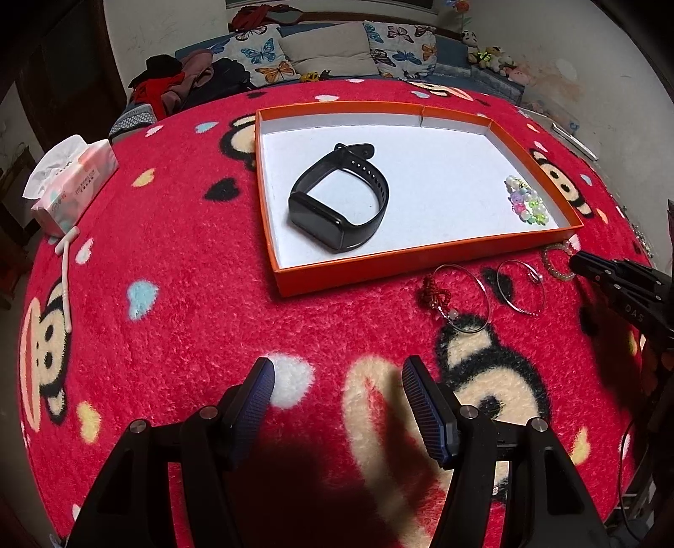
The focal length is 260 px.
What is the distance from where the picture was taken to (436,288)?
5.87 inches

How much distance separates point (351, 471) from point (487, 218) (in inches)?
8.48

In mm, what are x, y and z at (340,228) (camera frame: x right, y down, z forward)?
(1, -37, 143)

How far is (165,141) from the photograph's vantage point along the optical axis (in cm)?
24.0

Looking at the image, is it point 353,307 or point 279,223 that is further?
point 279,223

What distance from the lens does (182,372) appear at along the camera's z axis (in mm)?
126

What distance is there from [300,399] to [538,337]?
0.552ft

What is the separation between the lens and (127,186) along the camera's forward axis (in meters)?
0.201

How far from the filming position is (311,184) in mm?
181

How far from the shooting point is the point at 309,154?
0.683 ft

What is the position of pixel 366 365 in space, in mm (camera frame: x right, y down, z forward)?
(16, 39, 135)

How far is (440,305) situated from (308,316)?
0.257ft

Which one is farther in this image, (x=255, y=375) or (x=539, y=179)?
(x=539, y=179)

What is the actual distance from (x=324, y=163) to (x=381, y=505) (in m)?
0.227

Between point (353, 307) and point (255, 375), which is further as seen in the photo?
point (353, 307)

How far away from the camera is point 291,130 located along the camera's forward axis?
225 millimetres

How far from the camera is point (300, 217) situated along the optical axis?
0.510ft
